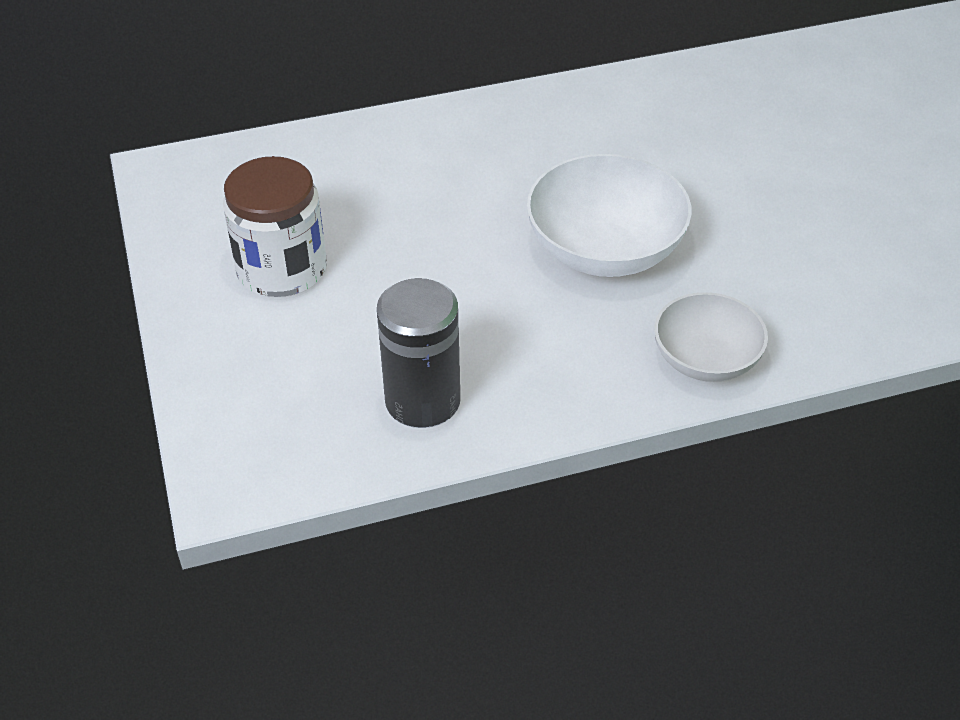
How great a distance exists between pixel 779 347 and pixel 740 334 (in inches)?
1.50

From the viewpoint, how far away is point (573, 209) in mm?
1292

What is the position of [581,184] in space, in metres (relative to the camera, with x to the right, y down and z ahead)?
(0.101, -0.175, 1.295)

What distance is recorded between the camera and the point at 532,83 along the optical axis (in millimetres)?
1458

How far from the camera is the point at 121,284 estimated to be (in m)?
2.199

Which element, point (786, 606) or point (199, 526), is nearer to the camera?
point (199, 526)

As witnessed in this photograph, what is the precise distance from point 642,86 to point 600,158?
208 mm

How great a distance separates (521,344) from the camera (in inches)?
46.61

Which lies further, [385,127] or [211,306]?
[385,127]

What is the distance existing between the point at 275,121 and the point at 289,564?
3.361 ft

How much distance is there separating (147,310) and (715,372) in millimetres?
527

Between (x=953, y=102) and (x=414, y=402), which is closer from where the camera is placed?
(x=414, y=402)

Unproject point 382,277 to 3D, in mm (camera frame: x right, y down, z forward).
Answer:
(-93, -79, 1245)

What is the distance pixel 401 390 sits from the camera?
1082 mm

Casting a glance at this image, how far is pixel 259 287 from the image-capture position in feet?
3.984

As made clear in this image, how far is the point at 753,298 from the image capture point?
122.3 cm

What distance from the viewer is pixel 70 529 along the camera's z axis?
185.6cm
